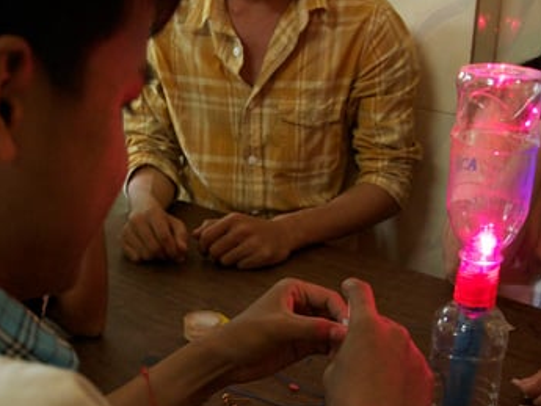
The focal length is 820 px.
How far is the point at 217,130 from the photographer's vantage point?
1992 millimetres

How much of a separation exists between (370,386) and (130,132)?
4.36ft

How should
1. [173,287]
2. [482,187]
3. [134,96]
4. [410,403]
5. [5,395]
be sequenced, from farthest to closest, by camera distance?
[173,287] → [482,187] → [410,403] → [134,96] → [5,395]

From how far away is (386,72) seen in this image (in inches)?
76.3

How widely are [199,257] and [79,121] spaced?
821mm

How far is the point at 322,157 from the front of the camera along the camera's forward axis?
1997 millimetres

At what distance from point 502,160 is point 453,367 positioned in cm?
26

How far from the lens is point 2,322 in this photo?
621mm

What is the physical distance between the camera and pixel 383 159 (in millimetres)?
1945

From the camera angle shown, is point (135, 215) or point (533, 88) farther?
point (135, 215)

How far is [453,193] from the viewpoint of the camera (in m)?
1.05

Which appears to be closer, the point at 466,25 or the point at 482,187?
the point at 482,187

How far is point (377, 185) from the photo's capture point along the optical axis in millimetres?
1899

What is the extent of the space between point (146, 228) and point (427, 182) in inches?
38.9

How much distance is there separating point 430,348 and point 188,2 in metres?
1.19

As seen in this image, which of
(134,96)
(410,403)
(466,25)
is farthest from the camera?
(466,25)

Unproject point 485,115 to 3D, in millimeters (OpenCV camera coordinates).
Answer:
(287, -118, 1102)

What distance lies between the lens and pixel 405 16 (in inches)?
82.6

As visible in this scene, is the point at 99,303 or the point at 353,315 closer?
the point at 353,315

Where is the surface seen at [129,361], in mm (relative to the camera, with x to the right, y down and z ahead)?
(-193, 216, 1108)

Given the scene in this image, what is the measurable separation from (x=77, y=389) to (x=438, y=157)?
1.76 m

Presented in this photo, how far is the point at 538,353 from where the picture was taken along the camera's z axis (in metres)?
1.15

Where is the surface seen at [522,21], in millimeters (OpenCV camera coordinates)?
(603, -435, 1974)
